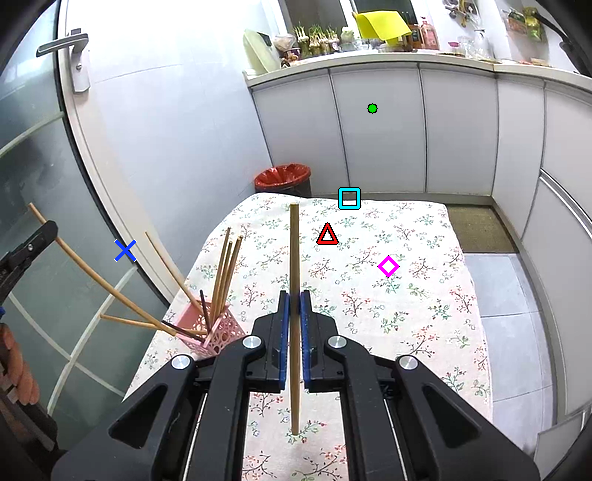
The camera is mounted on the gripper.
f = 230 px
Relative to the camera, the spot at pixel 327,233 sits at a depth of 54 centimeters.
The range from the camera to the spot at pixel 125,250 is 37 centimeters.
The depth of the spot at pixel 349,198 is 117 centimeters.
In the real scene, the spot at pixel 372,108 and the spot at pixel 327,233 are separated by 69 centimeters, point to point.
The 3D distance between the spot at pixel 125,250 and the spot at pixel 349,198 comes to 104 centimeters.
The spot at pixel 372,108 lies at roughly 84 centimeters from the camera.
